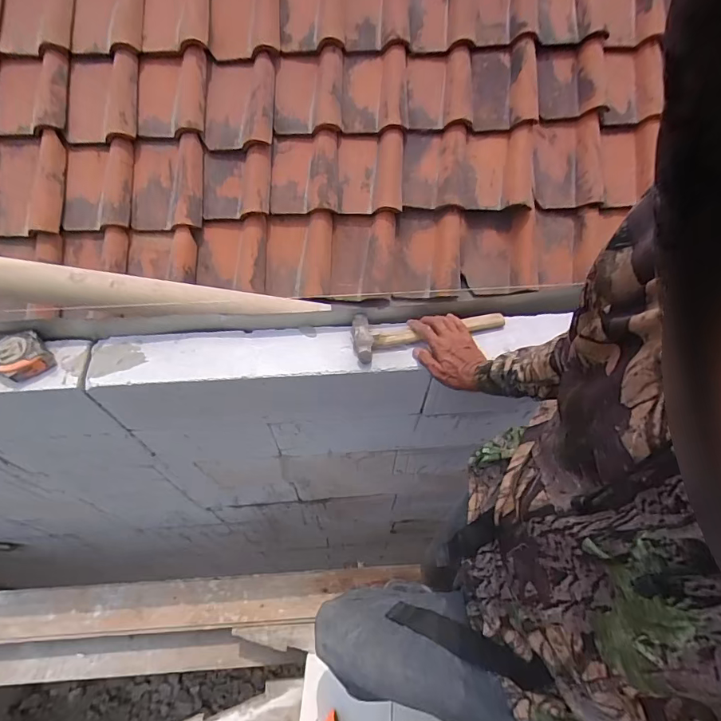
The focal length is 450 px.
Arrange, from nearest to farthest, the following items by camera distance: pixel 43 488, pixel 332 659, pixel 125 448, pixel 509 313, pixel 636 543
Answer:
pixel 636 543
pixel 332 659
pixel 509 313
pixel 125 448
pixel 43 488

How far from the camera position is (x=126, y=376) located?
0.762 metres

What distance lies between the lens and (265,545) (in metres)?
2.080

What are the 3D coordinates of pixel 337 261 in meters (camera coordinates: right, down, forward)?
(-0.062, -0.269, 1.209)

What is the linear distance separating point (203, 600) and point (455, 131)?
58.75 inches

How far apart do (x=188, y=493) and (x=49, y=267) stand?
0.708 metres

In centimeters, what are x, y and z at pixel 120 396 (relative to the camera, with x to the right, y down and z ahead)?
(-42.7, 6.5, 79.3)

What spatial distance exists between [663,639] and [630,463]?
0.090 m

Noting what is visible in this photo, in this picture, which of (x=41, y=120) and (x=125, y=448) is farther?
(x=41, y=120)

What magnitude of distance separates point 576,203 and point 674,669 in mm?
1214

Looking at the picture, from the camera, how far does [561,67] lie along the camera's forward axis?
113.1 cm

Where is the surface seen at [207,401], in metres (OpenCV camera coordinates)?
(-0.286, 0.077, 0.836)

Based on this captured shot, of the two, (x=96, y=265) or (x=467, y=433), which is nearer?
(x=467, y=433)

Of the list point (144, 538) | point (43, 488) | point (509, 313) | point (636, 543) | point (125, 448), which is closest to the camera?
point (636, 543)

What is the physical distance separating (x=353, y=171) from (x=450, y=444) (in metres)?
0.786

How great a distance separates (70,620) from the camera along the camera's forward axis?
1280mm

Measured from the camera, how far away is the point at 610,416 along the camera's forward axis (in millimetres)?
281

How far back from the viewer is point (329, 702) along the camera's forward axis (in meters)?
0.994

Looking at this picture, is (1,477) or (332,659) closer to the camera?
(332,659)

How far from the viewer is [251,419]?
36.34 inches

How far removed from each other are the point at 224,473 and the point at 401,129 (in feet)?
3.401

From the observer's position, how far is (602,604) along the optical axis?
284 mm

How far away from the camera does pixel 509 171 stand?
118.4cm
